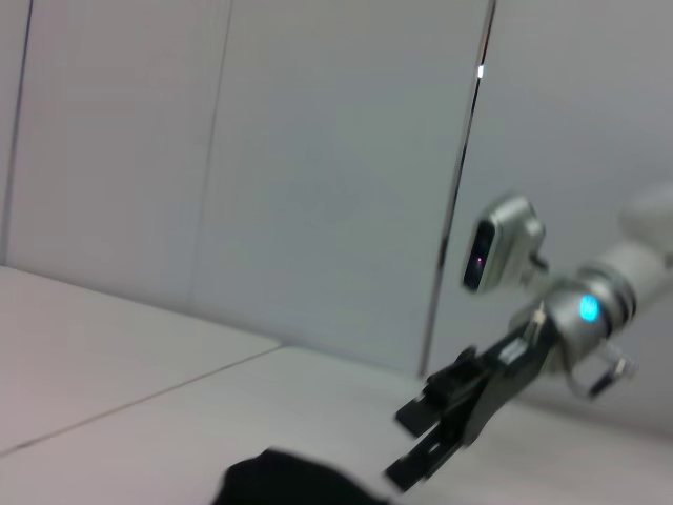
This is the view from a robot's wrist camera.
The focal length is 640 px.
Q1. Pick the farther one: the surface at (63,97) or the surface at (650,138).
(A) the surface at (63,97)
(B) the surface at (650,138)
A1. (A) the surface at (63,97)

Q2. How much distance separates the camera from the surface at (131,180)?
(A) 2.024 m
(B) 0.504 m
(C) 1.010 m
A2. (C) 1.010 m

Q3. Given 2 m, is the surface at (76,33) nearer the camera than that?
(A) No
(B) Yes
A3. (B) Yes

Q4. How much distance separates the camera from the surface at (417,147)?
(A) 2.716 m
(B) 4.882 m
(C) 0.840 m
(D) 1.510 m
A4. (C) 0.840 m

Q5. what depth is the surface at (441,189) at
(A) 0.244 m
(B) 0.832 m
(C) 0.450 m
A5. (B) 0.832 m

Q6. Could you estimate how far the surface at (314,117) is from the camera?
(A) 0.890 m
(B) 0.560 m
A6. (A) 0.890 m

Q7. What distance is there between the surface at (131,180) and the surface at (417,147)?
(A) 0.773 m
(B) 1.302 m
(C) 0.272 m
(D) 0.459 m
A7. (D) 0.459 m

